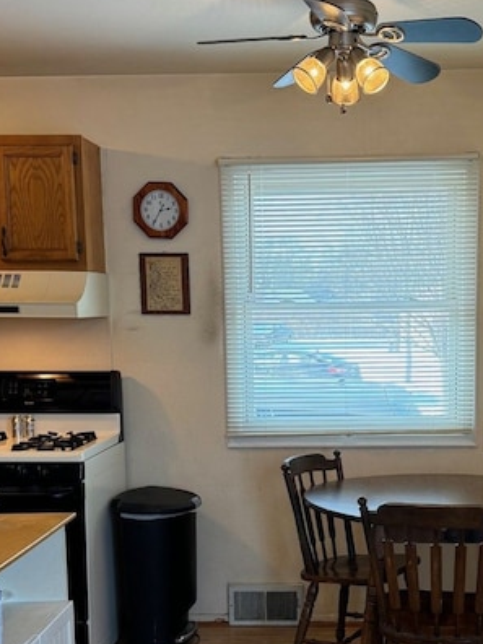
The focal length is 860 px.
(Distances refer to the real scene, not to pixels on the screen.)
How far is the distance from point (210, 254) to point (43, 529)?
1.93 metres

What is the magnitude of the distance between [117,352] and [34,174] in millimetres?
874

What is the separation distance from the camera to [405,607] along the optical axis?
2.90 meters

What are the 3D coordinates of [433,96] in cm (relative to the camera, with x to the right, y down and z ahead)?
(90, -104, 411)

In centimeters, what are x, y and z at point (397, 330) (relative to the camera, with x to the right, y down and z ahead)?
(75, 4, 413)

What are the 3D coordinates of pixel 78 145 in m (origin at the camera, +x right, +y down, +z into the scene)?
(-0.70, -0.76, 4.05)

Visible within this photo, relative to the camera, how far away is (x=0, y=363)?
436 cm

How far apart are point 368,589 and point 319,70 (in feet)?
5.91

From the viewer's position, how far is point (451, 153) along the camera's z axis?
4085 millimetres

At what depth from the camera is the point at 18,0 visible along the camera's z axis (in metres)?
3.32

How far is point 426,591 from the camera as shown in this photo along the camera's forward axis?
336cm

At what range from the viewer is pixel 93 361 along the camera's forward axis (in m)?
4.31

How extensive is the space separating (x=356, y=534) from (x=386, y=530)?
1.41 metres

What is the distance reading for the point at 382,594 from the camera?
2.84 metres

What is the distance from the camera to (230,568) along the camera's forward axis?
4205 millimetres

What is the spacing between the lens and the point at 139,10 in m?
3.38

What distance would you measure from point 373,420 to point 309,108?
149cm

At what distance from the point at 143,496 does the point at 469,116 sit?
91.2 inches
